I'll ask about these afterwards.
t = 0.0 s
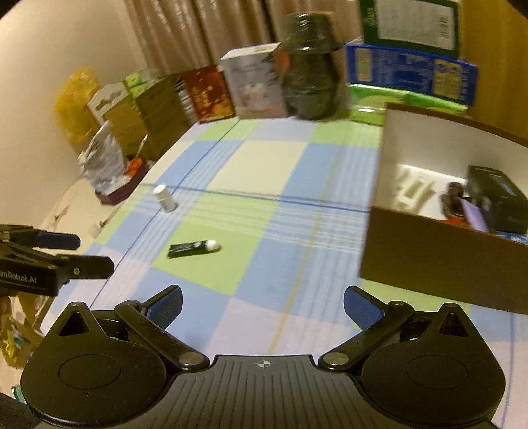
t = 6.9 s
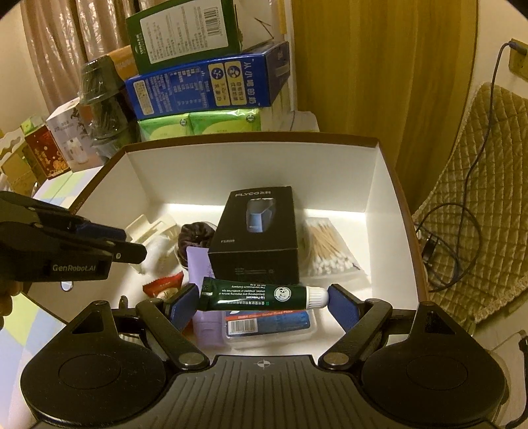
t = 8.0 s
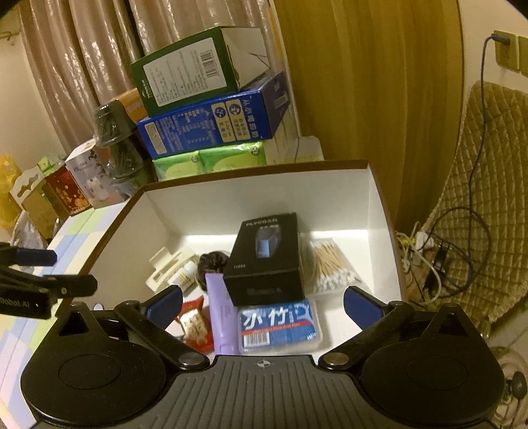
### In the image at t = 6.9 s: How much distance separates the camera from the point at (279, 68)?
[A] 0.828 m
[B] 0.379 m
B

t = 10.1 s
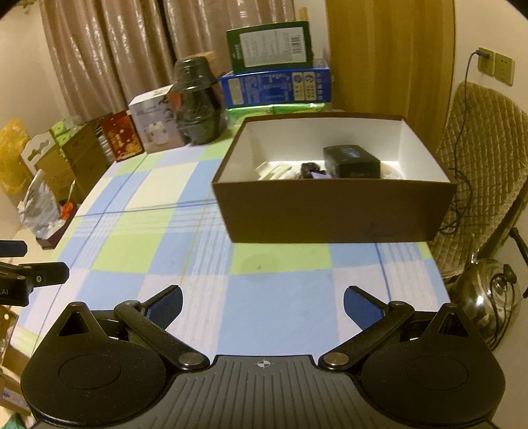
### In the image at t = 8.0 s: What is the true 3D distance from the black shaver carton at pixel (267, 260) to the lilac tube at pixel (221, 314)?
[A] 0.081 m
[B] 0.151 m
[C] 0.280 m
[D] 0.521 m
A

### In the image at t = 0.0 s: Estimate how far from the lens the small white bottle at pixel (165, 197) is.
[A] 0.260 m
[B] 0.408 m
B

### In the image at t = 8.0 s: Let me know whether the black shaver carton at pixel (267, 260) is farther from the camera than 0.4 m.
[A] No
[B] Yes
A

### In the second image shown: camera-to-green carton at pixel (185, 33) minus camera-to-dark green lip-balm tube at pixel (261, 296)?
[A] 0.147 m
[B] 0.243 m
A

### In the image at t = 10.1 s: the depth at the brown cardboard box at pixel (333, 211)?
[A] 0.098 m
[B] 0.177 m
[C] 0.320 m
C

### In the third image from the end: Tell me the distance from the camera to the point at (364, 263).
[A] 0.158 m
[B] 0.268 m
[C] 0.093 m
B

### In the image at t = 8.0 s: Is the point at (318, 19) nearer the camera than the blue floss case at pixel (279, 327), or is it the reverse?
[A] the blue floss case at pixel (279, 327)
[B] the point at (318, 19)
A

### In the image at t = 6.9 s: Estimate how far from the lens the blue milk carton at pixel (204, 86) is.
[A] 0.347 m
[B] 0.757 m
A

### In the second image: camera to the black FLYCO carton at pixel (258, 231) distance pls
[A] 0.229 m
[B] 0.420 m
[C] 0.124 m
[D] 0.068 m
A

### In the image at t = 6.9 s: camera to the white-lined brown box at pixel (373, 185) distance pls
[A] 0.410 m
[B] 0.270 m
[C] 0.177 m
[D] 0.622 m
B

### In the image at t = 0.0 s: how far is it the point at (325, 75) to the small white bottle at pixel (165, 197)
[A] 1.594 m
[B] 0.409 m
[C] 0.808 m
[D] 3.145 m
B

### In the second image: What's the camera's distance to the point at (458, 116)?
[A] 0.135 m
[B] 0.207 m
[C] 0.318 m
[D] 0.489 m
D

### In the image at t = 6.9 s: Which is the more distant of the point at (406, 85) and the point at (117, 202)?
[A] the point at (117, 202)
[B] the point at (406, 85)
B

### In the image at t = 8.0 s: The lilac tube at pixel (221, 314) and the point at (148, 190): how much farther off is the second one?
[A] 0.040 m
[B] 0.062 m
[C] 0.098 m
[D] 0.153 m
C

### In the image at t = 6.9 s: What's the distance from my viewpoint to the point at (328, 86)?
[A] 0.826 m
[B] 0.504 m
B

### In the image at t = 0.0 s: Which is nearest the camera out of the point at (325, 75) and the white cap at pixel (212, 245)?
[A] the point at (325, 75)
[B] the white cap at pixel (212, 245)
B

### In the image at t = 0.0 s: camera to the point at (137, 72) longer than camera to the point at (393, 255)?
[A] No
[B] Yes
B

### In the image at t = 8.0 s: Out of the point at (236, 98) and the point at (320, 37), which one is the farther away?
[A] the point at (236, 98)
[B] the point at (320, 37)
B

